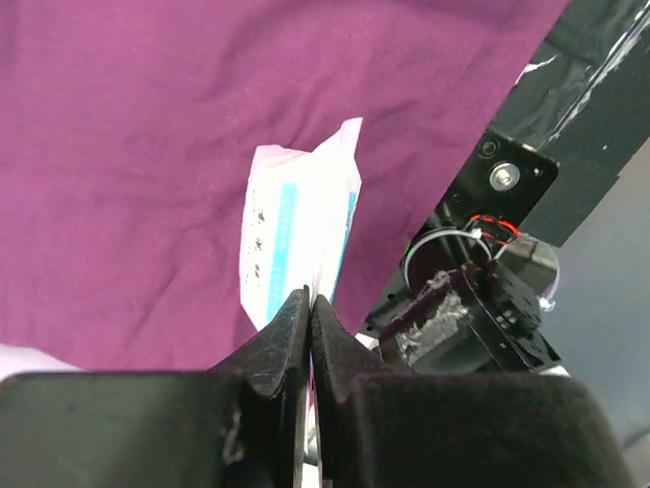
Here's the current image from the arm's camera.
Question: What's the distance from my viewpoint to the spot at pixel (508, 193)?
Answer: About 11.9 in.

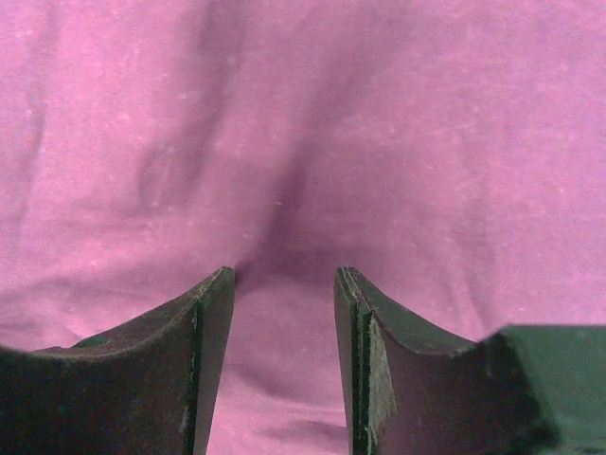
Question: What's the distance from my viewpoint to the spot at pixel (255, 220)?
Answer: About 6.1 in.

